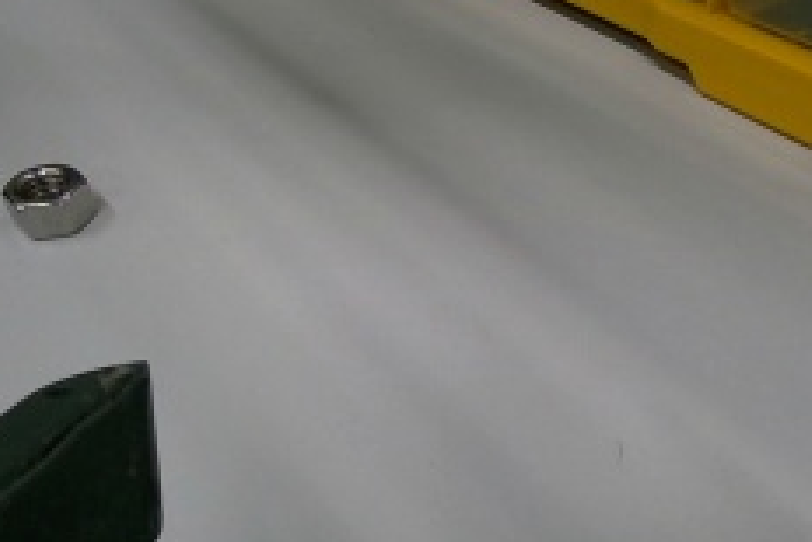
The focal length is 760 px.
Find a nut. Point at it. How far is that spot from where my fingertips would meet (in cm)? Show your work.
Where the fingertips would meet: pixel (503, 377), depth ≈ 11.2 cm
Nut: pixel (50, 197), depth ≈ 21.7 cm
Ahead = object depth − fingertip depth = 21.7 − 11.2 = 10.5 cm
Right of the fingertips ≈ -12.1 cm
Down from the fingertips ≈ -4.5 cm
Straight-line distance = √(ahead² + right² + down²) = √(10.5² + (-12.1)² + (-4.5)²) = 16.6 cm
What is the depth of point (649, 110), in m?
0.28
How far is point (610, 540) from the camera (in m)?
0.15
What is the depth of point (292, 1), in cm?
34.0
